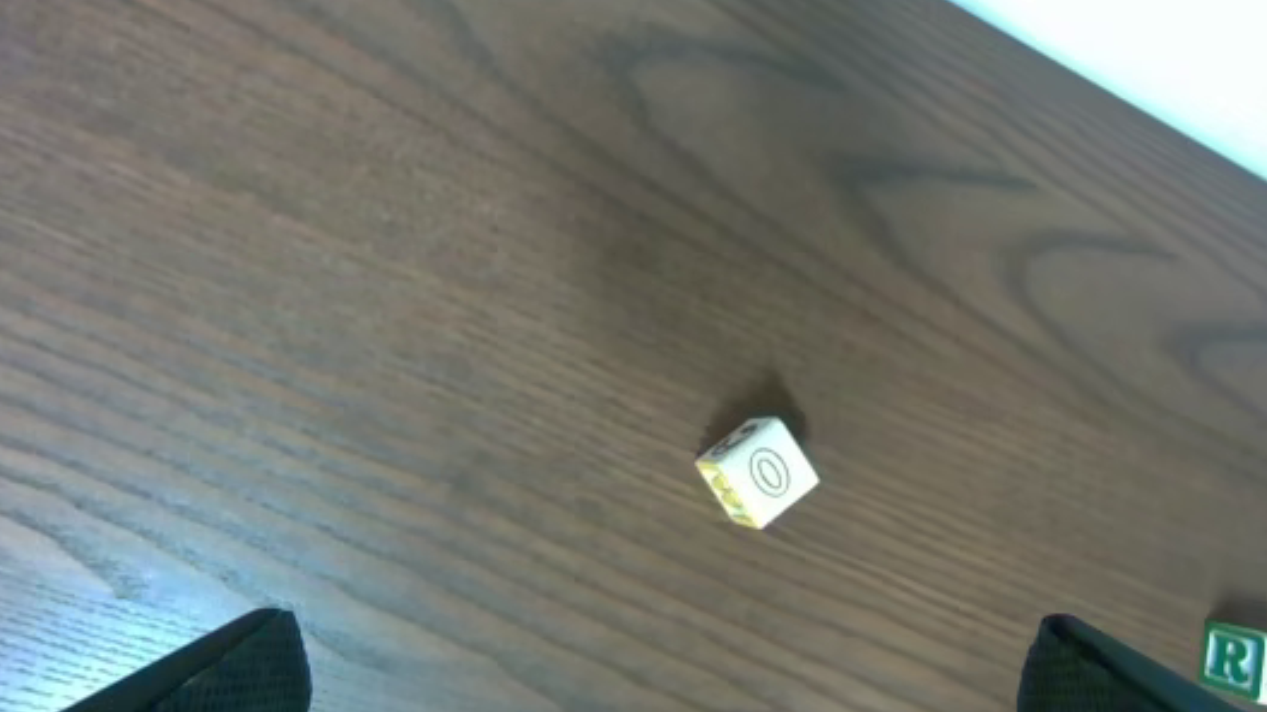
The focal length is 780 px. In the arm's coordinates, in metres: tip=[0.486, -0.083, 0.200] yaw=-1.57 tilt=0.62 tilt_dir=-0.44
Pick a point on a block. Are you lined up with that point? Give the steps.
Block: pixel (756, 470)
Going straight down, the gripper lands at: (491, 518)
Error right in the image: about 0.093 m
Error up in the image: about 0.020 m
Image right, in the arm's axes = (cos(yaw), sin(yaw)) = (cos(-1.57), sin(-1.57)) = (0.001, -1.000)
Image up, in the arm's axes = (-sin(yaw), cos(yaw)) = (1.000, 0.001)
Move = error right * image right + error up * image up = 0.093 * (0.001, -1.000) + 0.020 * (1.000, 0.001) = (0.020, -0.093) m
New position = tip + move = (0.486, -0.083) + (0.020, -0.093) = (0.506, -0.176) m
Distance to move = sqrt(0.020^2 + (-0.093)^2) = 0.095 m
Lined up (within 0.02 m)? 0.095 >= 0.02, so no
